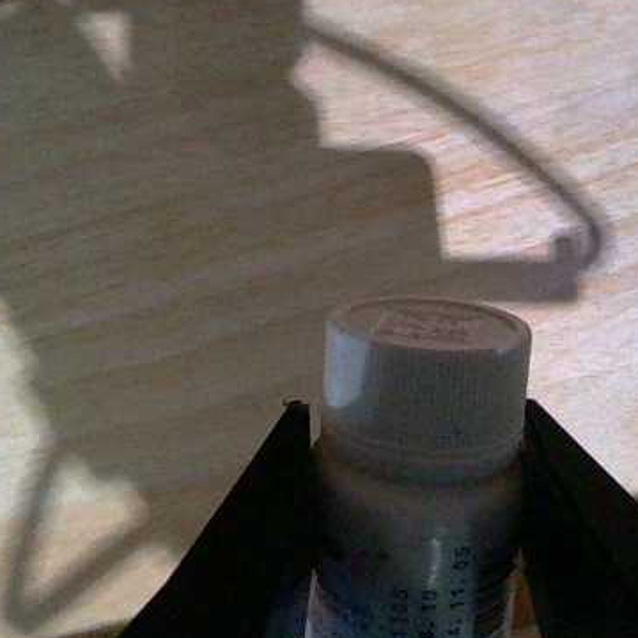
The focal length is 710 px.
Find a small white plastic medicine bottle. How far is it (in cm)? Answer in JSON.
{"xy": [424, 374], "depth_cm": 8.1}
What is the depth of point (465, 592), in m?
0.084
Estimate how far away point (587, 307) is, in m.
0.202
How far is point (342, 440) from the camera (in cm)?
8.8
